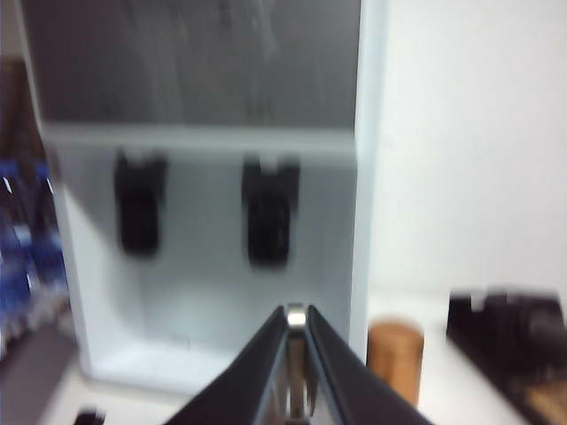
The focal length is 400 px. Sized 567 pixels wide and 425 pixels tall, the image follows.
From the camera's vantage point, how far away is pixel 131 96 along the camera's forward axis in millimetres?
250

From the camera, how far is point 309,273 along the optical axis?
1.017 feet

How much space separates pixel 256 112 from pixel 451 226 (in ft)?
1.156

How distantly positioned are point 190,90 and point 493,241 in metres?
0.419

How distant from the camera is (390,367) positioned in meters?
0.318

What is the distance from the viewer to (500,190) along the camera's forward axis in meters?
0.481

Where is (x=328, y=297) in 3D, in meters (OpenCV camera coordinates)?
(0.030, 0.064, 0.300)

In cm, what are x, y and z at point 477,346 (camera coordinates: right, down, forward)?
(17.3, 12.4, 37.1)

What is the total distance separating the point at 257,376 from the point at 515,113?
1.575ft

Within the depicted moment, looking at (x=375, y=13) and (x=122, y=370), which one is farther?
(x=122, y=370)

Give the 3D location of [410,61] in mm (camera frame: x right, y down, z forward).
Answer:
(136, -168, 452)

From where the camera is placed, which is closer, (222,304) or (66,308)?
(222,304)

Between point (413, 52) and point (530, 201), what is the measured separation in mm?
223

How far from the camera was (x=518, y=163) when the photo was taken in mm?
468

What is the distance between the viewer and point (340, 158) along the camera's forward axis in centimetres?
23.7

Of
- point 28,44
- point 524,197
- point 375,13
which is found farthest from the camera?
point 524,197

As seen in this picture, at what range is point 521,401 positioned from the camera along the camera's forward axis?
33.9 centimetres

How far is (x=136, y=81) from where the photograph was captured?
24.7 cm

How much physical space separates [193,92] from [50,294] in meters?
0.417

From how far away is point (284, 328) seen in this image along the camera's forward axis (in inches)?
3.50

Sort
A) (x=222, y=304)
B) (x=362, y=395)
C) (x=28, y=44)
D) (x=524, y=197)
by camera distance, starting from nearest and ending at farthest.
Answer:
(x=362, y=395), (x=28, y=44), (x=222, y=304), (x=524, y=197)

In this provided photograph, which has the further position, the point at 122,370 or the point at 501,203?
the point at 501,203

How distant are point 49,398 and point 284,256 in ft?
0.858
